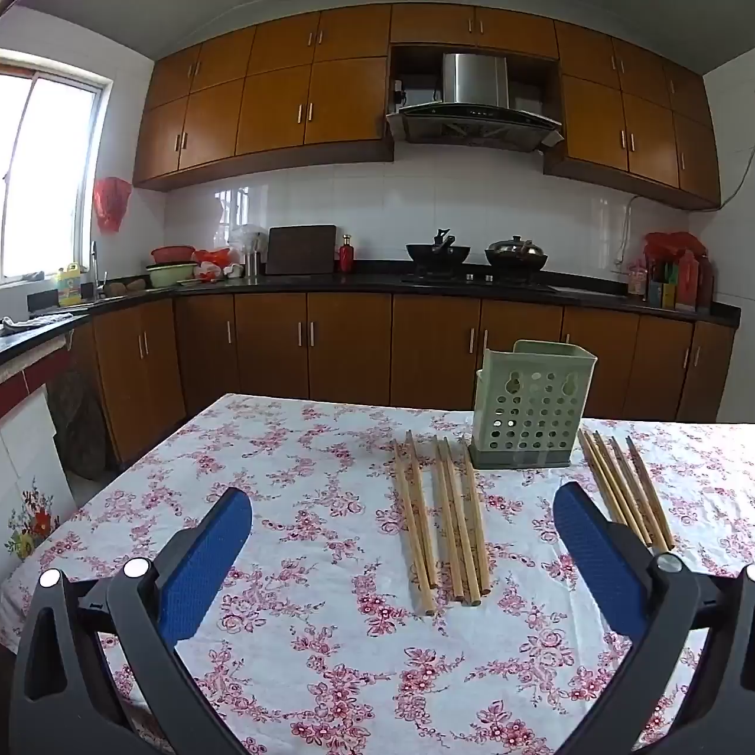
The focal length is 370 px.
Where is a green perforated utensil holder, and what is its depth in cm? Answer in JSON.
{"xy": [531, 407], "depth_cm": 38.2}
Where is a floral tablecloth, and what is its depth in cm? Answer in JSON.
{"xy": [316, 638], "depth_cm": 18.9}
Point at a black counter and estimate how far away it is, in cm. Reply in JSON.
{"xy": [286, 280], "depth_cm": 162.0}
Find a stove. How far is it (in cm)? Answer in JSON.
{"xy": [479, 277], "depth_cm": 163.7}
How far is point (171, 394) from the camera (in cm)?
159.1
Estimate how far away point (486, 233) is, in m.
1.875
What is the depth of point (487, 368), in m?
0.369
